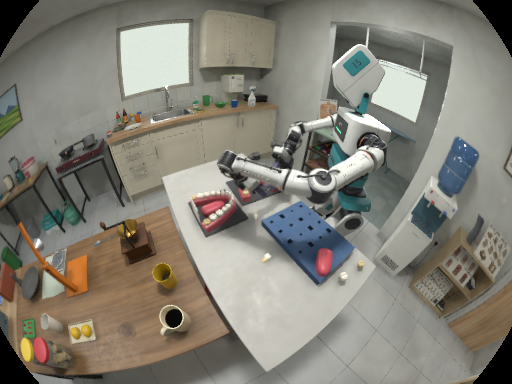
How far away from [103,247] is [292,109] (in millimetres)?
2466

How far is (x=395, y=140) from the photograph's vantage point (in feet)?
8.96

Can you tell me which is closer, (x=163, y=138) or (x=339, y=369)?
(x=339, y=369)

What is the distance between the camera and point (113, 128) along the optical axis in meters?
1.54

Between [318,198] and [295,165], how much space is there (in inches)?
84.99

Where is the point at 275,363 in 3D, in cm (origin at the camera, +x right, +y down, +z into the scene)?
(5.8, 51.2, 33.8)

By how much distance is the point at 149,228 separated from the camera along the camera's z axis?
2.415ft

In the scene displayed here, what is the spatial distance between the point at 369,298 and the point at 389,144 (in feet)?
10.61

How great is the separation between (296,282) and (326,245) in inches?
8.00

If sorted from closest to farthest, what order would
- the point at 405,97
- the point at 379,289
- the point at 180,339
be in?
the point at 180,339
the point at 379,289
the point at 405,97

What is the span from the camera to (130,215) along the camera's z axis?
170.6cm

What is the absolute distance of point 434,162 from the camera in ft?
3.05

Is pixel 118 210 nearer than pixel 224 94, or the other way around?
pixel 118 210

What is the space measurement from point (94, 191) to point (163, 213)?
86.58 inches

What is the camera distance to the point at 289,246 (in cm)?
65.4

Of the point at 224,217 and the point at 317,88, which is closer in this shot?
the point at 224,217

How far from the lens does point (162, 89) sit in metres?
1.79

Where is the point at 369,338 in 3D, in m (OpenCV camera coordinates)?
(0.914, 1.180, 0.831)

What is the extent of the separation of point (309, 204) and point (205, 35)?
243.1 cm

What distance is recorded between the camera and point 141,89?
1.62 meters

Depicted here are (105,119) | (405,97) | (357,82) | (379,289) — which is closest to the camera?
(357,82)

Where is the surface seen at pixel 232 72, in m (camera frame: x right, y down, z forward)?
(-0.349, -1.777, 2.156)

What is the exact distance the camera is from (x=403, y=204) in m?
1.31
